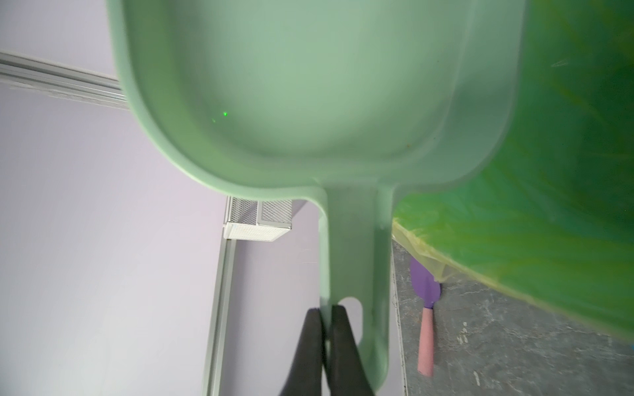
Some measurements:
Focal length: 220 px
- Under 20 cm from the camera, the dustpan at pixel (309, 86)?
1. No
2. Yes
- 2. Yes
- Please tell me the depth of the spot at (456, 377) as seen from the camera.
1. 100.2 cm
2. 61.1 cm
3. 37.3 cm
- 3. 37.3 cm
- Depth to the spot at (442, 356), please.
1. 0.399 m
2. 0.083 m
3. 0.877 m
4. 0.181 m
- 1. 0.399 m
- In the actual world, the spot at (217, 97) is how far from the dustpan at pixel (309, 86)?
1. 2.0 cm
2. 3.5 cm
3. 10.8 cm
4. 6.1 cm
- 2. 3.5 cm
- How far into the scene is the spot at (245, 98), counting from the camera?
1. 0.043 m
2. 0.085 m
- 2. 0.085 m
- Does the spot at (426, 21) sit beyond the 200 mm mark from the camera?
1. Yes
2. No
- 2. No
